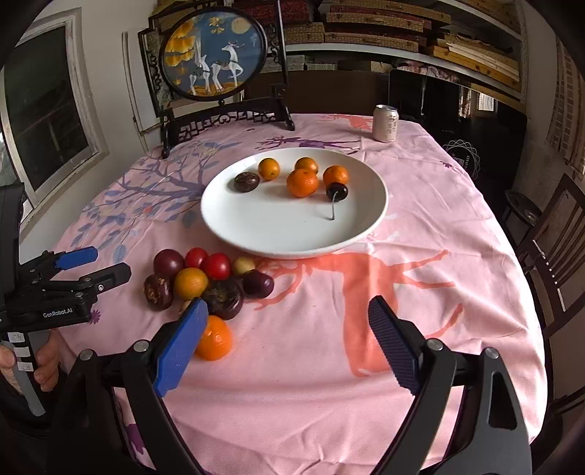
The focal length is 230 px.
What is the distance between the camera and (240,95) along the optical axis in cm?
113.0

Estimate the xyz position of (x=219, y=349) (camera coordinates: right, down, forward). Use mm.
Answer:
(-56, 90, 161)

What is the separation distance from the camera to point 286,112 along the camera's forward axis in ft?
1.869

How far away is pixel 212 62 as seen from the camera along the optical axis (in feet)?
1.485

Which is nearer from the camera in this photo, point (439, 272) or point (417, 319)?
point (417, 319)

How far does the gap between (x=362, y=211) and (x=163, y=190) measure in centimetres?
37.5

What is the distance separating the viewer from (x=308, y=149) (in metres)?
0.384

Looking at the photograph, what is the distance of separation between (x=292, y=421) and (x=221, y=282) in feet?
0.470

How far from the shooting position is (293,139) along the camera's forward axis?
0.511 meters

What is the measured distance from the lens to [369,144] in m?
0.472

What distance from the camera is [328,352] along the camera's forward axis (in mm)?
173

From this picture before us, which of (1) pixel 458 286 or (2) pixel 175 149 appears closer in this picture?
(1) pixel 458 286

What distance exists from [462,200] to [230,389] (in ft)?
1.370

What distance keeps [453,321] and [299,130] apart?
0.563 m

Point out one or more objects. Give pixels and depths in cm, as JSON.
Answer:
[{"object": "deer screen", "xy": [214, 54], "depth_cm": 43.8}, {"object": "can", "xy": [385, 122], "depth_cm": 45.4}, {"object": "white plate", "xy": [292, 234], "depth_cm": 27.0}, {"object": "cherry", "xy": [336, 190], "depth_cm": 29.5}, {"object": "loose orange", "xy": [216, 337], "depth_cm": 16.2}]

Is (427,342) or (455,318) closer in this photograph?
(427,342)

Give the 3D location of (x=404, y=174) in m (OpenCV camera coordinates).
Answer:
(0.212, -0.118, 0.364)

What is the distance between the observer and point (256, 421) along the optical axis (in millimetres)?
126
